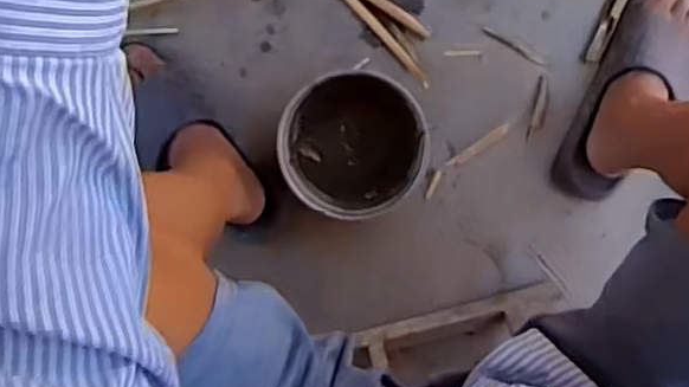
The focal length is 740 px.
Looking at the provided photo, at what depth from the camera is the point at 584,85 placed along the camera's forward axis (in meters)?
0.852

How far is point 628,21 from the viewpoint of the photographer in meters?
0.838

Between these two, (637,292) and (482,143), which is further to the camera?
(482,143)

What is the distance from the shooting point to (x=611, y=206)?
0.871m

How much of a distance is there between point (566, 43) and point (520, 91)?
0.258ft

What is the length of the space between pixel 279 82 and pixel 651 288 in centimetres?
49.4

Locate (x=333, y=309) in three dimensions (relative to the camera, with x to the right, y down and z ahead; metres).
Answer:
(-0.011, 0.139, 0.899)

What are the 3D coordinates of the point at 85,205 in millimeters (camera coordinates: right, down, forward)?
(-117, 5, 348)

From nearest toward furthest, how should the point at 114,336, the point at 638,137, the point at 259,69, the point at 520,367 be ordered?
1. the point at 114,336
2. the point at 520,367
3. the point at 638,137
4. the point at 259,69

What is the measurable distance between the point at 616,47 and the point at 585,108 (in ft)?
0.257

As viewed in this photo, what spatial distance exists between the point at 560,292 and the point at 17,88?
724mm

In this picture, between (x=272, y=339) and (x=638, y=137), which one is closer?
(x=272, y=339)

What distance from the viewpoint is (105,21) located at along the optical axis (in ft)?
1.082

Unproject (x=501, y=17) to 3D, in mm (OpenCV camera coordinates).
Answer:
(186, -207, 851)

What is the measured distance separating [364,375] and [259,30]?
0.455 meters

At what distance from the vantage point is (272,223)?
2.880 feet

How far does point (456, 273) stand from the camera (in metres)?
0.885

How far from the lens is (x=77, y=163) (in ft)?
1.112

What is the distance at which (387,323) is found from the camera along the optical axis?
2.942ft

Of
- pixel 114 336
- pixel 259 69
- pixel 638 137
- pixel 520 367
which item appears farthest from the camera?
pixel 259 69

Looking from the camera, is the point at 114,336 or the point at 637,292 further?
the point at 637,292

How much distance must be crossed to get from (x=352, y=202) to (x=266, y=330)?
344 millimetres

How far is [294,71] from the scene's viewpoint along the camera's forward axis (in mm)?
858
